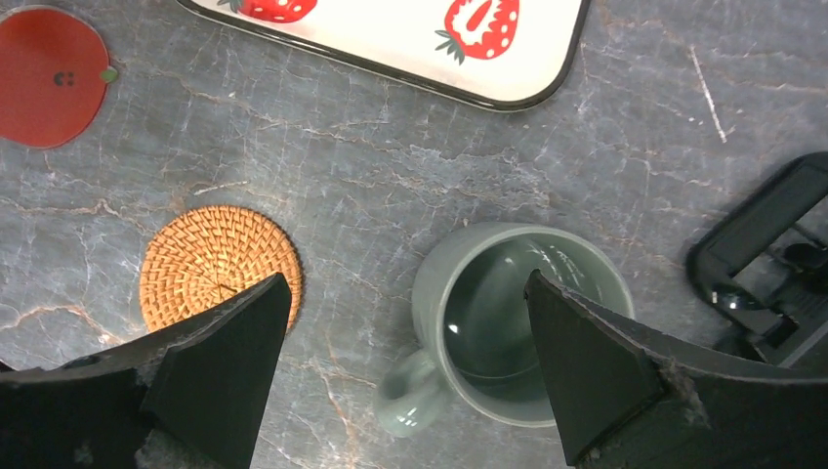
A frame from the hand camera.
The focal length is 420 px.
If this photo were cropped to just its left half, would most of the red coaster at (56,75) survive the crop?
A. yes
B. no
A.
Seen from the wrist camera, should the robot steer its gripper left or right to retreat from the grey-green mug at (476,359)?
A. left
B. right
A.
